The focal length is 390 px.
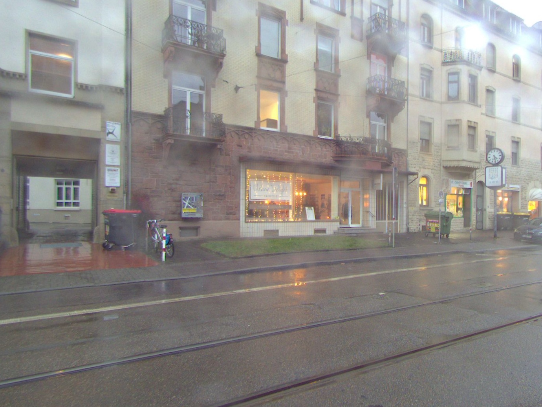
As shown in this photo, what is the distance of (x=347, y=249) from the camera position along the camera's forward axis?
45.6ft

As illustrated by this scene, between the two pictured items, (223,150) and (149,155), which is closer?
(149,155)

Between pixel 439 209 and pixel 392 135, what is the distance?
545 cm

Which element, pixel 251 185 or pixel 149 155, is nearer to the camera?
pixel 149 155

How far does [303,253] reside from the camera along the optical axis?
41.0 ft

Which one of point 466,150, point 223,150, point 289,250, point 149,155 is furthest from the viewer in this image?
point 466,150

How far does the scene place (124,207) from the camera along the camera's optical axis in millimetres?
13637

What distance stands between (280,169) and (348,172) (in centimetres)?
443

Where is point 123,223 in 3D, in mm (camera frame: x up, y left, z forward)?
(-642, 4824, 13318)

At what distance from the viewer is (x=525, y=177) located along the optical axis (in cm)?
3148

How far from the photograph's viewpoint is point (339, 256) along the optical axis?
12.2m

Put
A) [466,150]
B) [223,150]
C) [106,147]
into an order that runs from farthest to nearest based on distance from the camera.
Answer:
[466,150], [223,150], [106,147]

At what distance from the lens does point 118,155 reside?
51.5 feet

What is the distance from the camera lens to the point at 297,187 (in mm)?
26567

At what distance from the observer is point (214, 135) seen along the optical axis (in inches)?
660

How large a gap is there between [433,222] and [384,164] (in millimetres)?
4552

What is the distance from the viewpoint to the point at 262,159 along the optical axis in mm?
18948

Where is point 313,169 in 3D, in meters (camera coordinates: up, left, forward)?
(1.72, -2.28, 20.53)

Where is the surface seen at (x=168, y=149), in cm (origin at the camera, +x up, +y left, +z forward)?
(219, 427, 1683)

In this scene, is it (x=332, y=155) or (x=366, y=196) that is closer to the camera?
(x=332, y=155)

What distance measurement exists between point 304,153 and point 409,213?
8712 millimetres

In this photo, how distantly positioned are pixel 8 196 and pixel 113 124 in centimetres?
427

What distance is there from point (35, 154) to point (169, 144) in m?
4.72
